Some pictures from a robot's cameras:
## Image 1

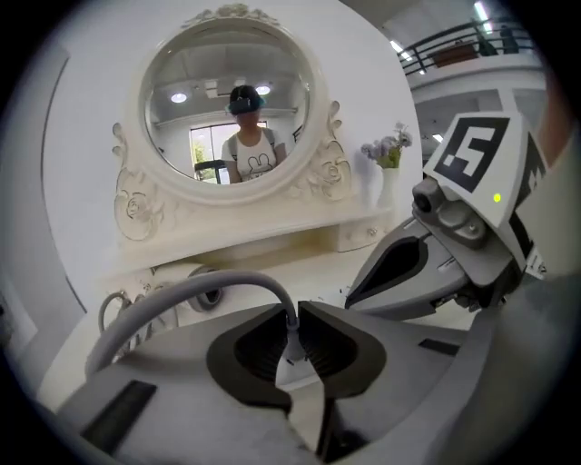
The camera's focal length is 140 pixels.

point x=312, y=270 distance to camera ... 0.26 meters
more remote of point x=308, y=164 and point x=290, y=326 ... point x=308, y=164
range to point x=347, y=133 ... 0.36 meters
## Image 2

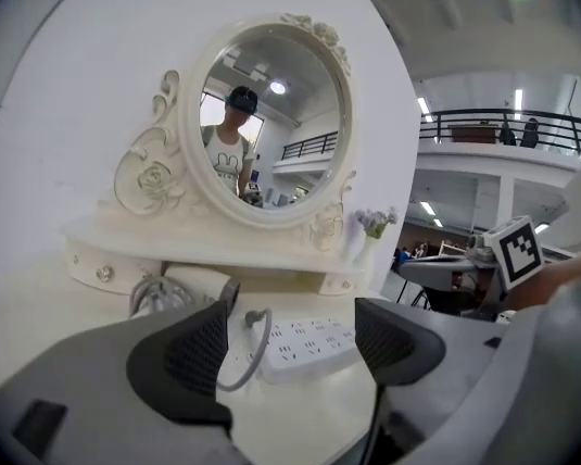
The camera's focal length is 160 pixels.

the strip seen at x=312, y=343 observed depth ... 0.23 meters
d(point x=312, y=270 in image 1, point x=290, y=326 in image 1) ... 0.17 meters
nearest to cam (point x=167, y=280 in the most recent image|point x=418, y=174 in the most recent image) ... point x=167, y=280 in the most recent image
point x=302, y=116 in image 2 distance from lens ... 0.44 meters
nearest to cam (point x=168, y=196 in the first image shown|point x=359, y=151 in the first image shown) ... point x=168, y=196 in the first image shown
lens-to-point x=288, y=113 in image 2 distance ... 0.41 meters
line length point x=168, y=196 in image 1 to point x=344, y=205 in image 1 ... 0.48 meters
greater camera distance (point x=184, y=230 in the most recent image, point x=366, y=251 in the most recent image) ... point x=366, y=251 in the most recent image
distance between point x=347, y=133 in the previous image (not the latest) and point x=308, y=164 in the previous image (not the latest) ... 0.19 meters
